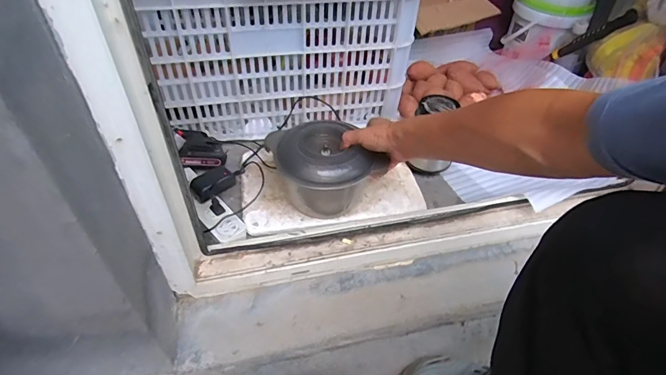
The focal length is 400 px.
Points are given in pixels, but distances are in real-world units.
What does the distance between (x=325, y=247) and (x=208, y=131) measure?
0.363m

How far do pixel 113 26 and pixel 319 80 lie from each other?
18.37 inches

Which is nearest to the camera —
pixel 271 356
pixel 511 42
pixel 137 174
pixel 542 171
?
pixel 542 171

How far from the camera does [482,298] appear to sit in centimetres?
64.8

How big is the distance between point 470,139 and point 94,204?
1.272 feet

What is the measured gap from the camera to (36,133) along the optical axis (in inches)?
11.20

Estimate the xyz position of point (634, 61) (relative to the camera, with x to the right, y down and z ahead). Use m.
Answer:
(0.575, -0.241, 0.762)

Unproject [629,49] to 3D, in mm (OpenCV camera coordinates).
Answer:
(577, -267, 776)

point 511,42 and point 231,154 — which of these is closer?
point 231,154

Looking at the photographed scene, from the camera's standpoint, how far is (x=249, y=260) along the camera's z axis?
2.073 ft

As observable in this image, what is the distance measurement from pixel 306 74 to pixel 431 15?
394 mm

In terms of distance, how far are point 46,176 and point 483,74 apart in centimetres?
97.7

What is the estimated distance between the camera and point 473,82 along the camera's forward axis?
989 millimetres

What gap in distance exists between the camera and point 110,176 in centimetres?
42.0

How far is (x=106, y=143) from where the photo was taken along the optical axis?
40.0 cm

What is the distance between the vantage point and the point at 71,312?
0.403 meters

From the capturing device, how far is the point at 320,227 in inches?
26.42

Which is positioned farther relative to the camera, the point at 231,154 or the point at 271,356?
the point at 231,154

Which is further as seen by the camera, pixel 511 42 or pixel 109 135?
pixel 511 42

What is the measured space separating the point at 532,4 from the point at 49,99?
3.451ft

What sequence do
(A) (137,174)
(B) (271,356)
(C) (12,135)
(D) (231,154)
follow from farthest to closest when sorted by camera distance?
(D) (231,154) → (B) (271,356) → (A) (137,174) → (C) (12,135)

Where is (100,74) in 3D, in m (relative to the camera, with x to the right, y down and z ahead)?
(-0.210, -0.102, 0.360)

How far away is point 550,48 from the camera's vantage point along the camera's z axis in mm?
1004
